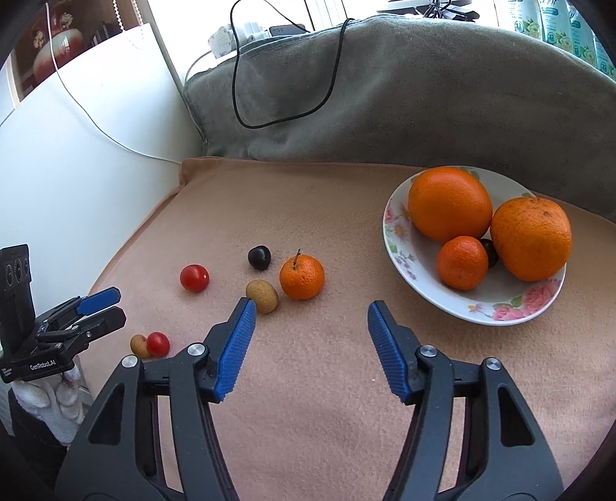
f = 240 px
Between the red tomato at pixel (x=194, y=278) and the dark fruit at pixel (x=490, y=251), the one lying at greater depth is the red tomato.
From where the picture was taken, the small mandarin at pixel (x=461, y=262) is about 13.9 centimeters away.
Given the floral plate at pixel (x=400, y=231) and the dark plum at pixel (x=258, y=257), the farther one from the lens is the dark plum.
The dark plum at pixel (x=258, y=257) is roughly 2.4 centimeters across.
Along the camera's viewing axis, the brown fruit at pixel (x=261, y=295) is 18.6 centimeters out.
